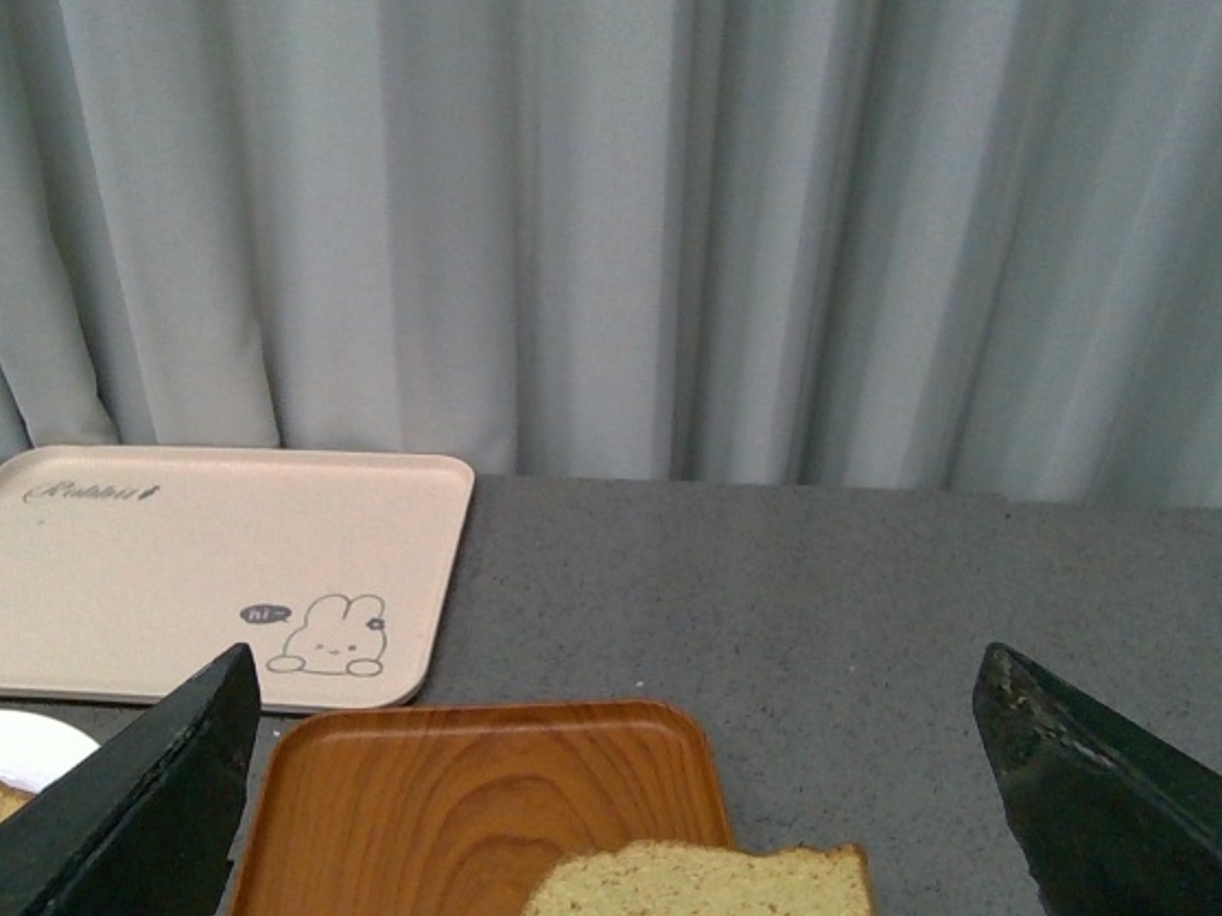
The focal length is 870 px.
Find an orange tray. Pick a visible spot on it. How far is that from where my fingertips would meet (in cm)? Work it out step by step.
Where the fingertips would meet: at (596, 664), depth ~ 10.0 cm
Orange tray: at (451, 812), depth ~ 41.8 cm
Forward = object depth - fingertip depth = 41.8 - 10.0 = 31.8 cm
Right of the fingertips ~ -4.5 cm
Down from the fingertips ~ 14.3 cm
Distance = sqrt(forward**2 + right**2 + down**2) = sqrt(31.8**2 + (-4.5)**2 + 14.3**2) = 35.2 cm
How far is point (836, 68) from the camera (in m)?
0.541
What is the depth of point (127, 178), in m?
0.566
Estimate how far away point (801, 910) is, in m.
0.341
